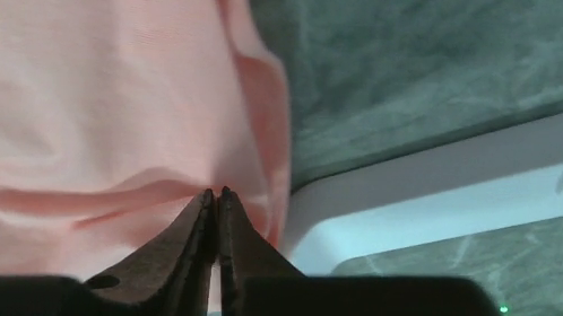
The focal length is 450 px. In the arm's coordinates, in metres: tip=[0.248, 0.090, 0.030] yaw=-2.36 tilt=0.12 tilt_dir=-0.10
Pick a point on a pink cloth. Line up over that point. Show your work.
Pink cloth: at (71, 75)
Where the gripper would land: (216, 201)
Offset right in the image ≈ -0.041 m
Offset up in the image ≈ 0.044 m
Image right, in the arm's axes = (cos(yaw), sin(yaw)) = (cos(-2.36), sin(-2.36)) = (-0.710, -0.704)
Image up, in the arm's axes = (-sin(yaw), cos(yaw)) = (0.704, -0.710)
Move = offset right × image right + offset up × image up = -0.041 × (-0.710, -0.704) + 0.044 × (0.704, -0.710) = (0.060, -0.002) m
New position = tip + move = (0.248, 0.090) + (0.060, -0.002) = (0.308, 0.088) m
Distance to move = √(0.060² + (-0.002)²) = 0.060 m
Lined up before moving (within 0.02 m)? 0.060 ≥ 0.02, so no
